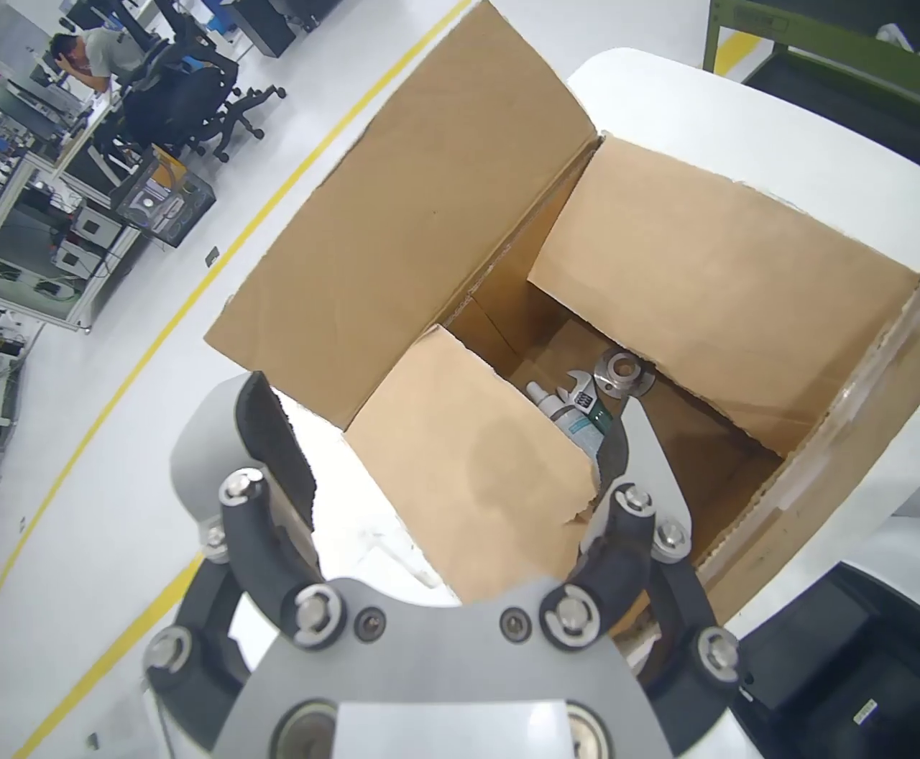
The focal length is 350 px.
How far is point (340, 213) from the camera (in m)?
0.228
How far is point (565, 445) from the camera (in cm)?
19.8
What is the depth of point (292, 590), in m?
0.064
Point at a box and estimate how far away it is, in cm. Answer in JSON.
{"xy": [484, 241], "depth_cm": 25.4}
